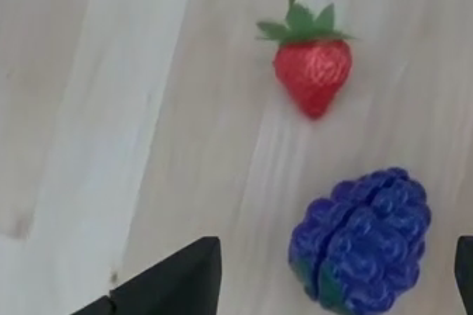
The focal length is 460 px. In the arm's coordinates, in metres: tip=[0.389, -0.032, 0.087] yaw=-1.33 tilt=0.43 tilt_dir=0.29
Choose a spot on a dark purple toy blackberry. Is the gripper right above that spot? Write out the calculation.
Dark purple toy blackberry: pixel (361, 243)
Where the gripper would land: (334, 247)
Offset right in the image ≈ 0.009 m
Offset up in the image ≈ 0.001 m
Image right, in the arm's axes = (cos(yaw), sin(yaw)) = (cos(-1.33), sin(-1.33)) = (0.238, -0.971)
Image up, in the arm's axes = (-sin(yaw), cos(yaw)) = (0.971, 0.238)
Move = offset right · image right + offset up · image up = 0.009 · (0.238, -0.971) + 0.001 · (0.971, 0.238) = (0.003, -0.009) m
Target = tip + move = (0.389, -0.032) + (0.003, -0.009) = (0.392, -0.041) m
Length of the move = √(0.003² + (-0.009)²) = 0.009 m
Lined up (within 0.02 m)? 0.009 < 0.02, so yes
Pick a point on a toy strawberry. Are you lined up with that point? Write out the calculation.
Toy strawberry: pixel (312, 65)
Where the gripper would land: (334, 247)
Offset right in the image ≈ -0.008 m
Offset up in the image ≈ 0.070 m
Image right, in the arm's axes = (cos(yaw), sin(yaw)) = (cos(-1.33), sin(-1.33)) = (0.238, -0.971)
Image up, in the arm's axes = (-sin(yaw), cos(yaw)) = (0.971, 0.238)
Move = offset right · image right + offset up · image up = -0.008 · (0.238, -0.971) + 0.070 · (0.971, 0.238) = (0.066, 0.024) m
Target = tip + move = (0.389, -0.032) + (0.066, 0.024) = (0.455, -0.008) m
Length of the move = √(0.066² + 0.024²) = 0.070 m
Lined up (within 0.02 m)? 0.070 ≥ 0.02, so no
